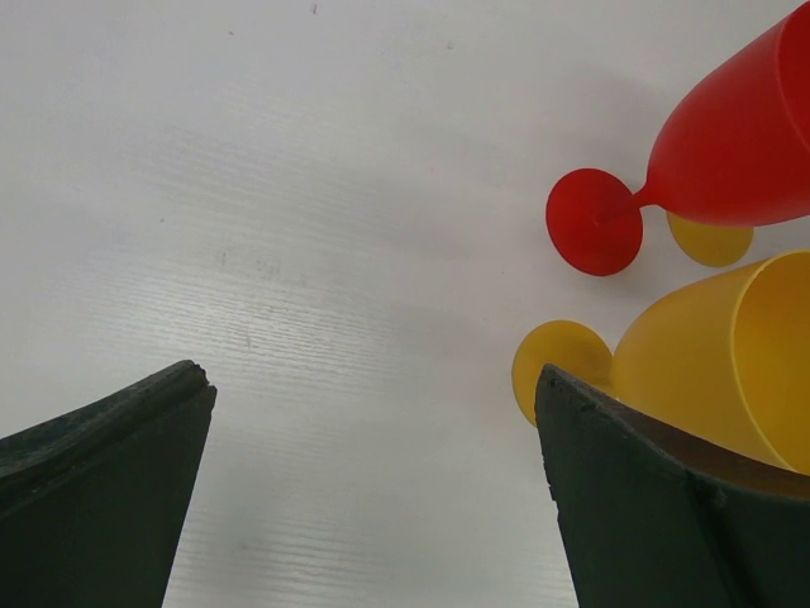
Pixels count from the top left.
gripper lateral delta to the red plastic goblet	right: 6.1 inches
axial distance tip to the red plastic goblet	3.9 inches
